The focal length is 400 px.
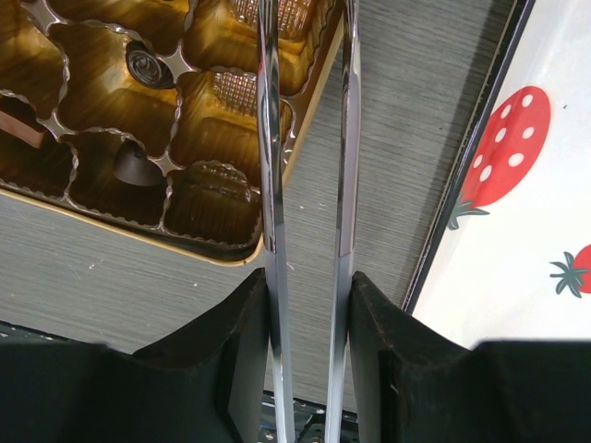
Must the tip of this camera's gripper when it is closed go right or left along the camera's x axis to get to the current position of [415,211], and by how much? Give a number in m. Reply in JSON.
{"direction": "right", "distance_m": 0.064}

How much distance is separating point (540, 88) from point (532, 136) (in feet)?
0.08

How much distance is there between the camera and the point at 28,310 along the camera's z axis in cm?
35.5

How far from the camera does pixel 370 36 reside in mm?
171

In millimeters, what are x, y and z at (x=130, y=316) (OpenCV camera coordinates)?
(-137, 79, 337)

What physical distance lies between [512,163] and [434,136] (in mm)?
41

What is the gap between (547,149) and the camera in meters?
0.19

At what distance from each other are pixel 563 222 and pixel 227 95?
19.0cm

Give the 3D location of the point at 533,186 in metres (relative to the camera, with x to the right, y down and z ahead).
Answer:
(0.123, -0.018, 0.201)

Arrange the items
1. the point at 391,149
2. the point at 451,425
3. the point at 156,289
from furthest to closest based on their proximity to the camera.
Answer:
the point at 156,289 > the point at 391,149 > the point at 451,425

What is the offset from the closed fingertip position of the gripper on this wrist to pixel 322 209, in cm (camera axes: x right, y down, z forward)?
(1.2, -2.7, 8.6)

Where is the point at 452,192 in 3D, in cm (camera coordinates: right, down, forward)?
(7.9, -1.5, 19.7)

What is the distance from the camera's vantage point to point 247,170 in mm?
174

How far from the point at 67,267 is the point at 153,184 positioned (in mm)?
161

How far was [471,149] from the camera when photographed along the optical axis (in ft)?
0.59

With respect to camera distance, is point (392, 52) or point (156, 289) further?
point (156, 289)

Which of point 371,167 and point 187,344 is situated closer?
point 187,344

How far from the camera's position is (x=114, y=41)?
172 mm

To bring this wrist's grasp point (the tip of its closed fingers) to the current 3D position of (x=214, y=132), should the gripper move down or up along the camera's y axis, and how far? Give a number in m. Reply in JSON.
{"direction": "up", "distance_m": 0.060}

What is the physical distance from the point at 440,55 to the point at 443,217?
0.261ft

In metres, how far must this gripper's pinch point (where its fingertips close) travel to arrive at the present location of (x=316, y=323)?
0.17

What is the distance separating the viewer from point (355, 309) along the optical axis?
105 mm

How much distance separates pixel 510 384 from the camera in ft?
0.10

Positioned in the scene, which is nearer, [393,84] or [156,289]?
[393,84]

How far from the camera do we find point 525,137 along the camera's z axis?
184 millimetres

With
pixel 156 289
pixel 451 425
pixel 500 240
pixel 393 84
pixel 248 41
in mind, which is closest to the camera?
pixel 451 425

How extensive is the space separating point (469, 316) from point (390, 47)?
189 millimetres
